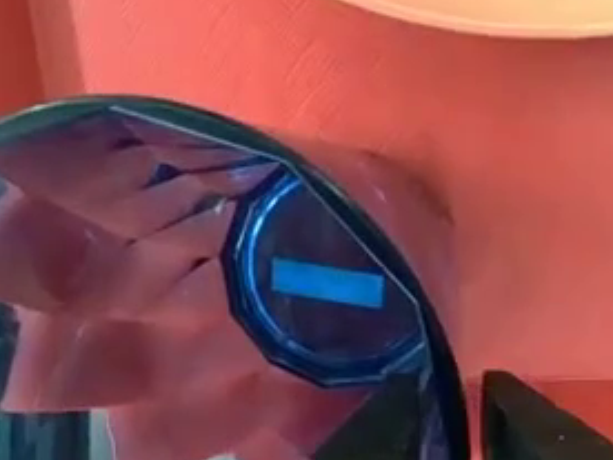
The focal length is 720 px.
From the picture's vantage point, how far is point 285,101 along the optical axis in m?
0.204

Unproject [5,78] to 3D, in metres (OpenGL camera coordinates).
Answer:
(-0.084, 0.042, -0.218)

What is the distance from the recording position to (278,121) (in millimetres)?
206

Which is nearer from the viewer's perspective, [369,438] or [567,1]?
[369,438]

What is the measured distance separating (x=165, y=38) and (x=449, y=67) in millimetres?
81

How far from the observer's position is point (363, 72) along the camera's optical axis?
0.197 metres

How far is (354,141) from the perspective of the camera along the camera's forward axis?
20.0 centimetres

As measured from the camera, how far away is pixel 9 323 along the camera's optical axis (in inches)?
4.68

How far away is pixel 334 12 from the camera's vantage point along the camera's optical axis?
19.7 centimetres

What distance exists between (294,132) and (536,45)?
0.069 m

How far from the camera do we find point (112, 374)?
0.438 feet

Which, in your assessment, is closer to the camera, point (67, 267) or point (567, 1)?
point (67, 267)

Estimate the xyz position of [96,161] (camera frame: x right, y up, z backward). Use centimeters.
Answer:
(-3.4, 1.1, -12.3)

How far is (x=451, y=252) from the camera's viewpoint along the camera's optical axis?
0.194 metres

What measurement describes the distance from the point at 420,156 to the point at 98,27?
10.0cm

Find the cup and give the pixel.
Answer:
(176, 298)

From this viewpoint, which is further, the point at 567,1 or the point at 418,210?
the point at 418,210
